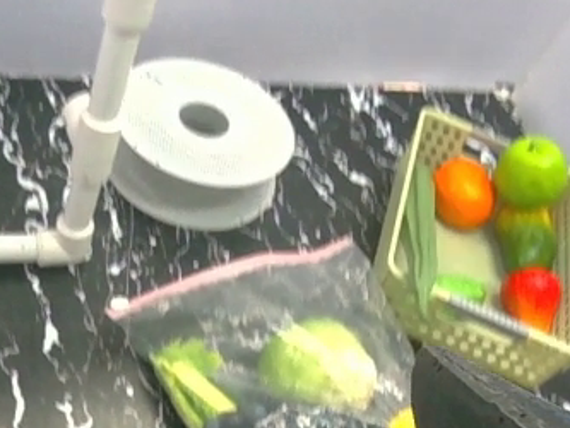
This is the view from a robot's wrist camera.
distance from camera to the spot at pixel (565,226)?
(1) 1602 millimeters
(2) 872 millimeters
(2) 872 millimeters
Range to the spot at pixel (346,122)?
(1) 591 millimeters
(2) 354 millimeters
(3) 985 millimeters
(4) 212 millimeters
(3) 985 millimeters
Need to know the nearer one: the spot at pixel (249,206) or the spot at pixel (540,29).
(1) the spot at pixel (249,206)
(2) the spot at pixel (540,29)
(1) the spot at pixel (249,206)
Is the spot at pixel (514,83) more distant from the camera than 520 millimeters?
(1) No
(2) Yes
(2) Yes
what is distance of the spot at pixel (408,57) to the camera
(1) 1593 millimeters
(2) 1062 millimeters
(3) 2389 millimeters
(2) 1062 millimeters
What's the camera depth reading for the spot at pixel (307,12)?
(1) 4445 millimeters
(2) 433 millimeters
(3) 2046 millimeters
(4) 941 millimeters
(4) 941 millimeters
